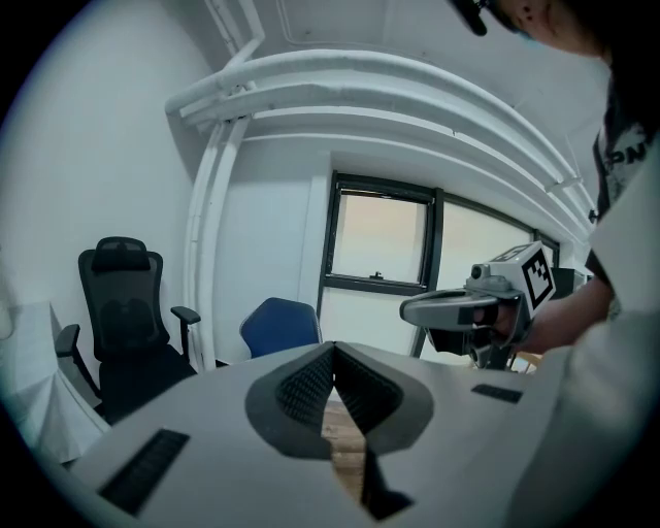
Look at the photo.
Query: The blue chair @ <281, 324> is how far from the camera?
Result: Approx. 0.677 meters.
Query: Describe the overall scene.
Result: A wide fisheye view shows a pale room with white pipes running along the wall and ceiling, and a dark-framed window at the back. A black office chair and a blue chair stand near the walls, while a person on the right holds a device with a black-and-white square marker. Dark textured gripper fingers fill the lower middle of the view.
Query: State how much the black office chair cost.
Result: The photo can't show its price.
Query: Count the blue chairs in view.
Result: One.
